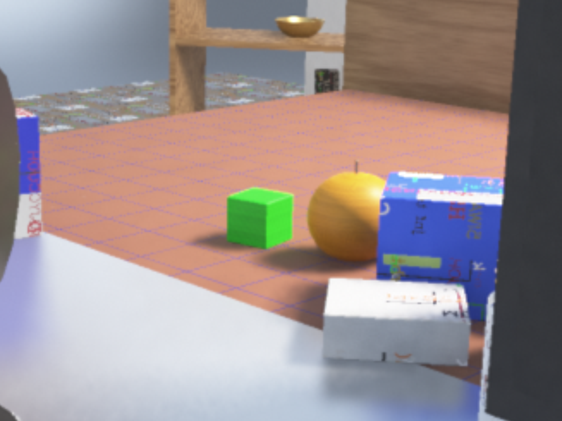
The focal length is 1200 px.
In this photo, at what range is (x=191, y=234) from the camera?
0.920 metres

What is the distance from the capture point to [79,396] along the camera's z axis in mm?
614

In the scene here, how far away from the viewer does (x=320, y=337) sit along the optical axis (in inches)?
27.90

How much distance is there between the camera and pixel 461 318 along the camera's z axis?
0.669 metres
